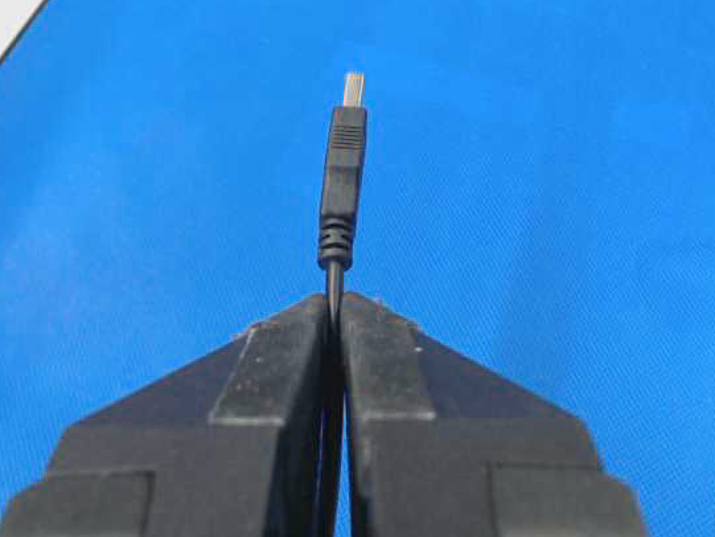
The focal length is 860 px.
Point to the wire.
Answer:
(344, 197)

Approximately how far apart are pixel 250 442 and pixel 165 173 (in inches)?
7.82

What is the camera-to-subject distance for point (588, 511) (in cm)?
7.9

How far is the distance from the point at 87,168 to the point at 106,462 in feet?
0.684

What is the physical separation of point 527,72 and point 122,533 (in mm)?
258

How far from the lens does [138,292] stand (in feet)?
0.834

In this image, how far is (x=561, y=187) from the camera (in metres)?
0.279

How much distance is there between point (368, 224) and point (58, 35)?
0.134 metres

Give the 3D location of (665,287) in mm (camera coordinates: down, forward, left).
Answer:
(6, 262, -93)

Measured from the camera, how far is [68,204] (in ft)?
0.882

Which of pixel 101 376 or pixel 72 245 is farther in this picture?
pixel 72 245

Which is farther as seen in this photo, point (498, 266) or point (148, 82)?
point (148, 82)

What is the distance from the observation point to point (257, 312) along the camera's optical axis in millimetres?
252

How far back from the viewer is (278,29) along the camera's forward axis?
309mm

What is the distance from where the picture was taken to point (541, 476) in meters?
0.081

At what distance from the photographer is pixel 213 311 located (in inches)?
9.93

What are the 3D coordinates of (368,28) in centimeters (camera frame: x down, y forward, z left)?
(-8.6, 31.1, -0.4)

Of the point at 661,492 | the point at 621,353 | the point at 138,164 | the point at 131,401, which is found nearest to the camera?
the point at 131,401
